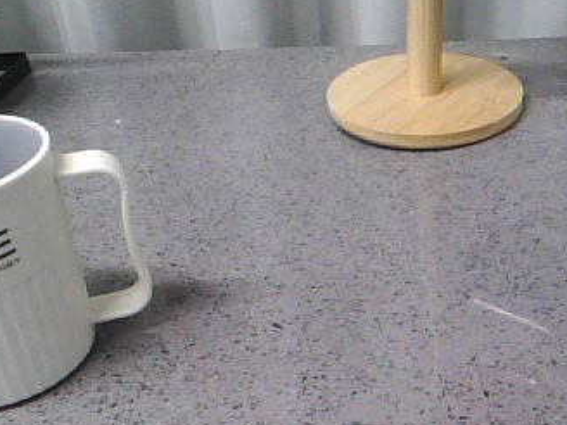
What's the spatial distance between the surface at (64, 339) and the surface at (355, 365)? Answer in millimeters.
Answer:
About 120 millimeters, straight-line.
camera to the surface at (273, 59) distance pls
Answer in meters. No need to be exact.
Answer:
About 0.67 meters from the camera.
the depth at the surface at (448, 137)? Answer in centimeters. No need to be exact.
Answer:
Roughly 51 centimeters.
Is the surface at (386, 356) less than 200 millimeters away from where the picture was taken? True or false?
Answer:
False.
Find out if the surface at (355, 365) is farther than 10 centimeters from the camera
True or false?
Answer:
True.
